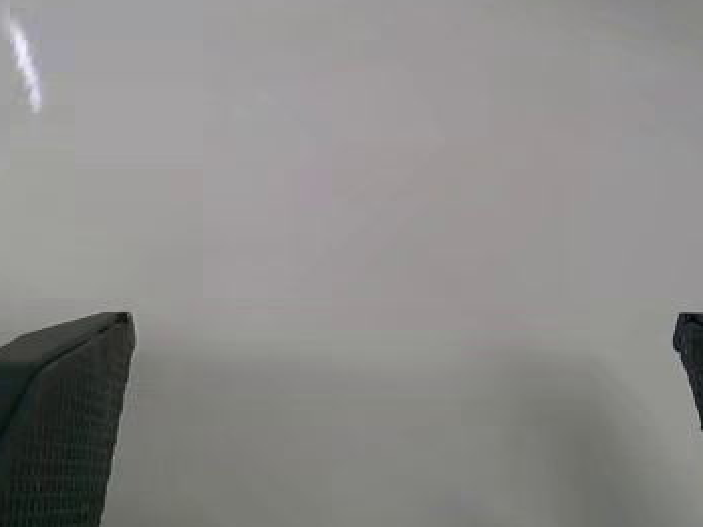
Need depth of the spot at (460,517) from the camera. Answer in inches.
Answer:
Approximately 4.2 in.
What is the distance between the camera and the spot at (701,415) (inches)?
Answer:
Estimated at 3.9 in.
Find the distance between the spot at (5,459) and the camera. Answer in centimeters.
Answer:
6.5 cm, roughly.
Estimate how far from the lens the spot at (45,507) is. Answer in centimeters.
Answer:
I'd estimate 7.2 cm.
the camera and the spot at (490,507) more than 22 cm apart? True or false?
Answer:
False
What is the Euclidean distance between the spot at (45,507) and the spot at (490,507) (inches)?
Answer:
roughly 2.3 in
